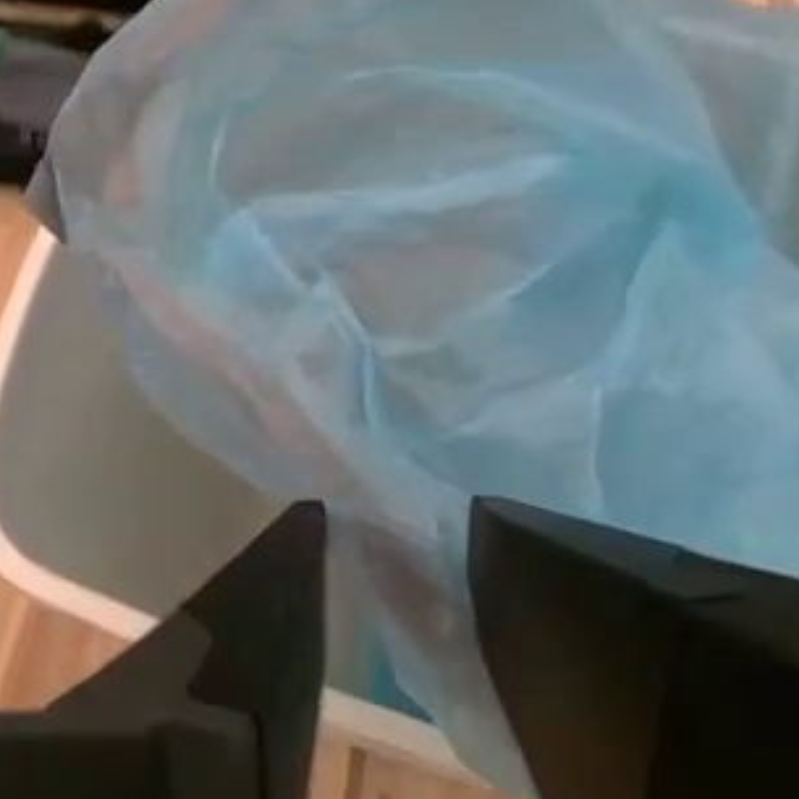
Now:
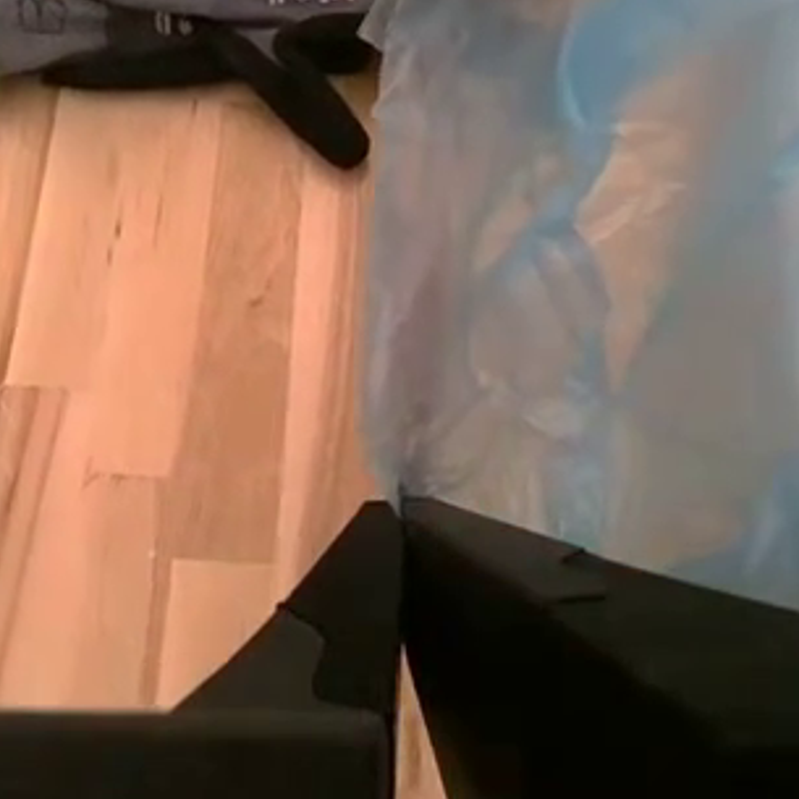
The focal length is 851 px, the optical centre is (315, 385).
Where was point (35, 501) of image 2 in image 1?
out of view
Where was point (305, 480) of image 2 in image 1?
hidden
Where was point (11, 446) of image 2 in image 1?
out of view
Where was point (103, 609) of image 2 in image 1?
out of view
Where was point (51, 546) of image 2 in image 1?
out of view
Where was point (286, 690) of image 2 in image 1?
on the gripper
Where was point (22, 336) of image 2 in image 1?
out of view
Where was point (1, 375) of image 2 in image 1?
out of view
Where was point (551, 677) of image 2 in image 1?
on the gripper
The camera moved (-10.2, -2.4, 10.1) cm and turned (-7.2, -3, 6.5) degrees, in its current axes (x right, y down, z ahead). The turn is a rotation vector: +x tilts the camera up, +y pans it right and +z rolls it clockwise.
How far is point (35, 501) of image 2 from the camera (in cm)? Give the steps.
Same point in image 1: out of view, so can't triangulate
Depth by eye ≈ 37.0 cm
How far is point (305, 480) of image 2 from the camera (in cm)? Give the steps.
Same point in image 1: hidden, so can't triangulate
Depth by eye ≈ 36.2 cm
